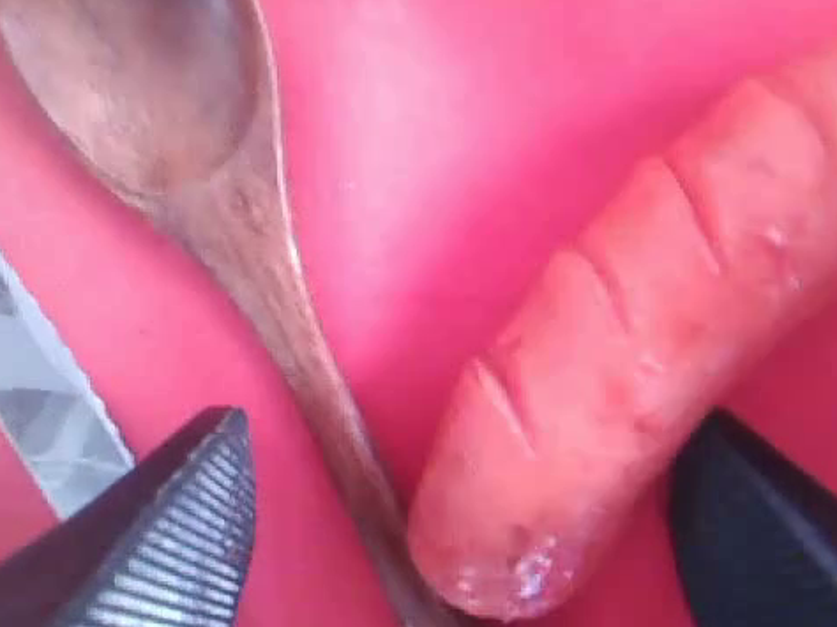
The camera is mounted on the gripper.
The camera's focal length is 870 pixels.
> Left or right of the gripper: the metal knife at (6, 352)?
left
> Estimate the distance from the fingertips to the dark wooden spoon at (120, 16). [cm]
8.1 cm
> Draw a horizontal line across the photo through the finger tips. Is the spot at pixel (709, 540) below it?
yes
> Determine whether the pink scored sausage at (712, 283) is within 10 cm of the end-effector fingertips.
yes
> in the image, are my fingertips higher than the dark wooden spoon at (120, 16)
no
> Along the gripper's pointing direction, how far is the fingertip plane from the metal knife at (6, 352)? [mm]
26 mm
